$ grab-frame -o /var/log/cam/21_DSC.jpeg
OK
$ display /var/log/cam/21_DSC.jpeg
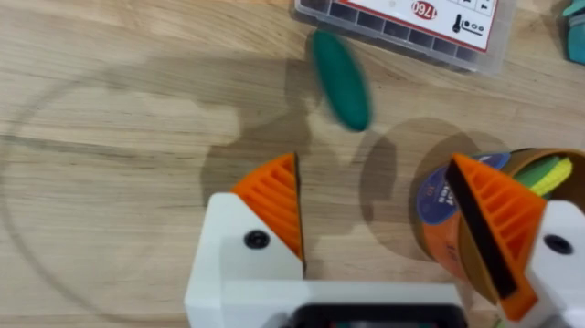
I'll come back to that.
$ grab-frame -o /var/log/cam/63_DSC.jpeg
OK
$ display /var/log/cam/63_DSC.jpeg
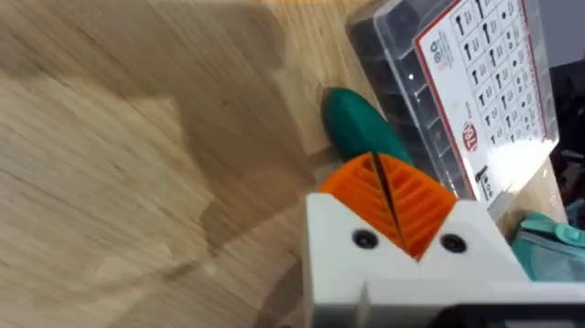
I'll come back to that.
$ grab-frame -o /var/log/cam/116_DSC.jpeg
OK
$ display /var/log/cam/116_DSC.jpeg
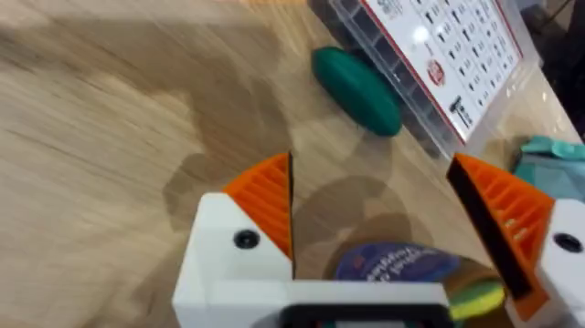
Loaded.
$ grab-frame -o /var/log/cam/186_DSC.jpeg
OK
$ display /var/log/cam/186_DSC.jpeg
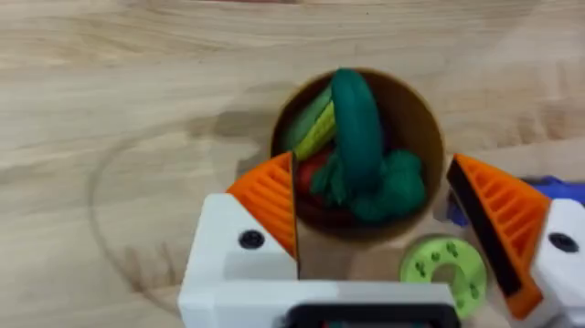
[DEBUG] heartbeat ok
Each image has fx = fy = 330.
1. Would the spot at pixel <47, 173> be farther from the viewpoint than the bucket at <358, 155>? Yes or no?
Yes.
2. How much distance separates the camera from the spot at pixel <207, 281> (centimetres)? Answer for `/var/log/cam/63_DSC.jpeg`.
From where the picture was taken, the spot at pixel <207, 281> is about 18.7 cm away.
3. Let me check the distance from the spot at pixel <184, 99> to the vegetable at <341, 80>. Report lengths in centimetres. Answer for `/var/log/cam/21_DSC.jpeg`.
The distance from the spot at pixel <184, 99> to the vegetable at <341, 80> is 12.7 cm.
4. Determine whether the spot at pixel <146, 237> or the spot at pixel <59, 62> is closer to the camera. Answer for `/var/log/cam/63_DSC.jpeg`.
Looking at the spot at pixel <146, 237> and the spot at pixel <59, 62>, what sits nearer the lens is the spot at pixel <59, 62>.
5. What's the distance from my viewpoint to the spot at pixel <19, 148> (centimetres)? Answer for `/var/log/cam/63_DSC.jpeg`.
The spot at pixel <19, 148> is at a depth of 13.4 cm.
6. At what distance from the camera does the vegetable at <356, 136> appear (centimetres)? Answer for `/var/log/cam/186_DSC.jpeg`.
From where the picture was taken, the vegetable at <356, 136> is about 22.3 cm away.
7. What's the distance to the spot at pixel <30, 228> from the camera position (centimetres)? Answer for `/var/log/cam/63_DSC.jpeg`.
Measured from the camera, the spot at pixel <30, 228> is 14.1 cm away.
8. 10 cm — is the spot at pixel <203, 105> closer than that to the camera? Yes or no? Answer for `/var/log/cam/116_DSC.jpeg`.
No.
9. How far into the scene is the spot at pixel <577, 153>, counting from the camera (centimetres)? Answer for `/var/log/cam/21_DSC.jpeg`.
The estimated depth of the spot at pixel <577, 153> from the camera is 25.1 cm.
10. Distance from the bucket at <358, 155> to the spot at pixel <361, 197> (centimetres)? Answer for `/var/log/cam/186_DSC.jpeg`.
The spot at pixel <361, 197> and the bucket at <358, 155> sit about 3.9 cm from each other.
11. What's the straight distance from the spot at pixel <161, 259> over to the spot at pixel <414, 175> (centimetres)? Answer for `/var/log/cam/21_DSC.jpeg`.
Straight-line distance, the spot at pixel <161, 259> to the spot at pixel <414, 175>: 24.8 cm.
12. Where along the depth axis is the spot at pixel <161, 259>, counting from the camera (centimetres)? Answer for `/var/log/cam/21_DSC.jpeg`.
From the look of it, the spot at pixel <161, 259> is 27.8 cm from the camera.
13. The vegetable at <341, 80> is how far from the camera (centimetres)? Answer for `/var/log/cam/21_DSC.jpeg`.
The distance between the lens and the vegetable at <341, 80> is 25.8 cm.
